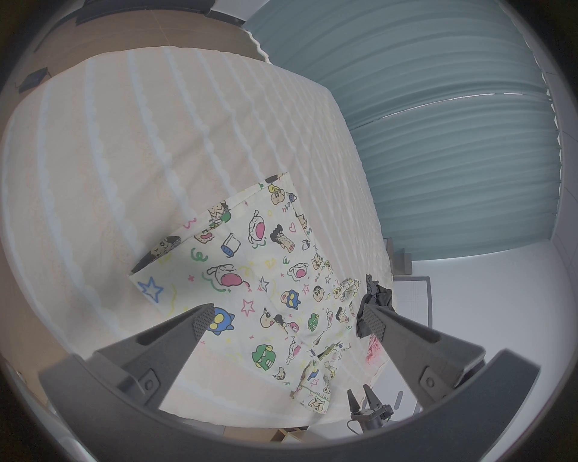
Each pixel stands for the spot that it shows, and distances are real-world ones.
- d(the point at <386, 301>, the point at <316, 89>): 123.8 cm
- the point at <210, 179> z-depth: 21.2 cm
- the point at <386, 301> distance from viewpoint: 74.6 cm
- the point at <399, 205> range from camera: 137.8 cm
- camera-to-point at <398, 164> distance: 115.2 cm
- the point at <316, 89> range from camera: 65.1 cm
